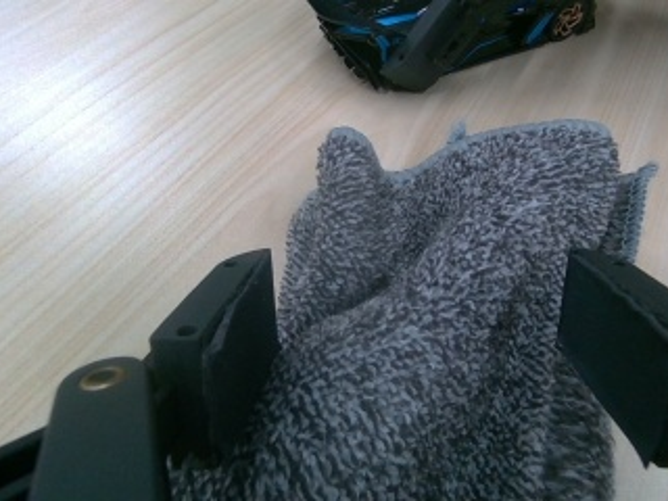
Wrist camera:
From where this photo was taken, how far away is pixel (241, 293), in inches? Its depth is about 3 in.
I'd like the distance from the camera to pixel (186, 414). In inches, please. Looks like 3 in.
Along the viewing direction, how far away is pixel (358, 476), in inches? It's roughly 3 in from the lens.
